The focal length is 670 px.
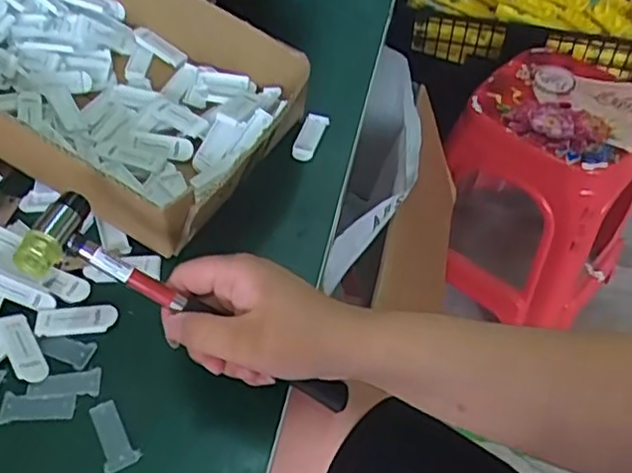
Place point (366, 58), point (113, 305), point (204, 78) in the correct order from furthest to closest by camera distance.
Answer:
point (366, 58) > point (204, 78) > point (113, 305)

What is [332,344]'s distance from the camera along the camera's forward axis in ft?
1.36

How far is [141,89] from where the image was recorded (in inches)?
24.08

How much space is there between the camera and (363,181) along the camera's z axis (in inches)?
43.04

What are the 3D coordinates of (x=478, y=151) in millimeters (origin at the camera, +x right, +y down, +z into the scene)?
(261, -137, 1071)

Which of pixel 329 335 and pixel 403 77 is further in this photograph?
pixel 403 77

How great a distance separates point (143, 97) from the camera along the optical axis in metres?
0.60

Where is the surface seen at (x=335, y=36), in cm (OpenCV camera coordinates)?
(2.2, -22.7, 75.6)

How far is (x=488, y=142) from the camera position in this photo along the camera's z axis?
1.04 m

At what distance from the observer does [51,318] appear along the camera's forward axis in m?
0.48

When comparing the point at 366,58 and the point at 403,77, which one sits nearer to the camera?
the point at 366,58

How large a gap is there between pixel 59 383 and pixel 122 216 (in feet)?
0.42

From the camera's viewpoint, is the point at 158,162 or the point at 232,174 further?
the point at 158,162

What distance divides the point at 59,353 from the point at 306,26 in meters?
0.47

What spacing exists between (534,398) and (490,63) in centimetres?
99.7

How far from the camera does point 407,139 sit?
0.81 metres

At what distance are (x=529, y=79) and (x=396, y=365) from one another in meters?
0.80

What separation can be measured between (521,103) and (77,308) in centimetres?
79.0

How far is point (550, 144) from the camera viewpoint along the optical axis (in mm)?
1040

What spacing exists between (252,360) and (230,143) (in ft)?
0.72

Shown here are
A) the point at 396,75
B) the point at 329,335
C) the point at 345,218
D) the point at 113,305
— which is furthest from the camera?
the point at 345,218

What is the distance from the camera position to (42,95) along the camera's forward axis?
585 mm

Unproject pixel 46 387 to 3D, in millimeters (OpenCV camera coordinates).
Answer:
(-183, 102, 451)
